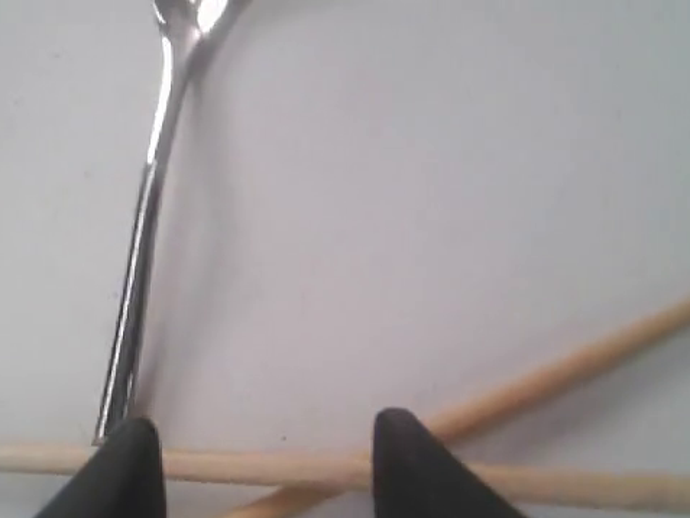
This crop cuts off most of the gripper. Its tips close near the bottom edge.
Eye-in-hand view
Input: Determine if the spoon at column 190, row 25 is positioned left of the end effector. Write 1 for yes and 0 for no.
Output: 1
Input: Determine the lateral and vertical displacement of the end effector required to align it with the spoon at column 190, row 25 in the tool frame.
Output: 0.5 inches to the left and 3.0 inches up
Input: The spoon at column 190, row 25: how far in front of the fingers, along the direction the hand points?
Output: 3.7 inches
